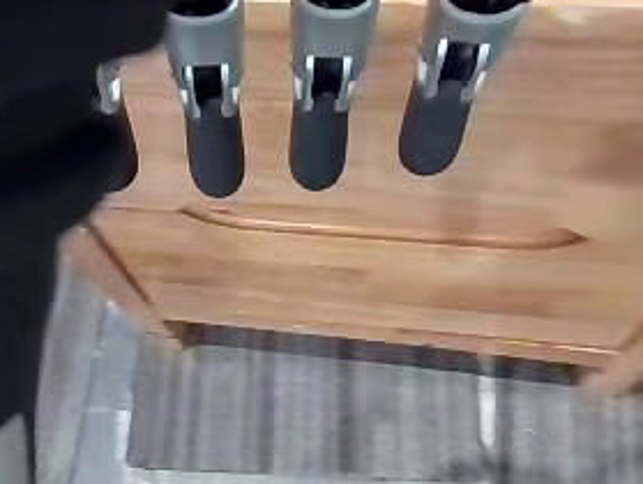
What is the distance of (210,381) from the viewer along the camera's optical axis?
2.252 ft

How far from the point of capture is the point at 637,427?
0.668 m

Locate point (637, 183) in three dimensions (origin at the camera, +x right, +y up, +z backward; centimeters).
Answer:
(14.8, 2.6, -37.3)

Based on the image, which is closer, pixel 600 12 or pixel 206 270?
pixel 600 12

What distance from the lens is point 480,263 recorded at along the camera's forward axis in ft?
1.523

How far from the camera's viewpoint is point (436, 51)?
14.4cm

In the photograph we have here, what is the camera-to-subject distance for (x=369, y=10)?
0.147 m

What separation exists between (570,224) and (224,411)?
0.383m

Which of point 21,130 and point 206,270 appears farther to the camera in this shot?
point 206,270

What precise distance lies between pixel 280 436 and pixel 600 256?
1.122 ft

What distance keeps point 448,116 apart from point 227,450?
0.556 meters

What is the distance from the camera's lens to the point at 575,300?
505mm

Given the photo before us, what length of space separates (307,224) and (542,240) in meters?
0.133

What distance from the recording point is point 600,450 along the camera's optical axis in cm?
66.1

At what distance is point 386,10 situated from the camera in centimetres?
28.6

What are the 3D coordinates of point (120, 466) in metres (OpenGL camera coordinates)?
(-0.192, -0.215, -0.662)

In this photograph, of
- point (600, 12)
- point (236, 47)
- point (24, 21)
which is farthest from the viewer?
point (600, 12)
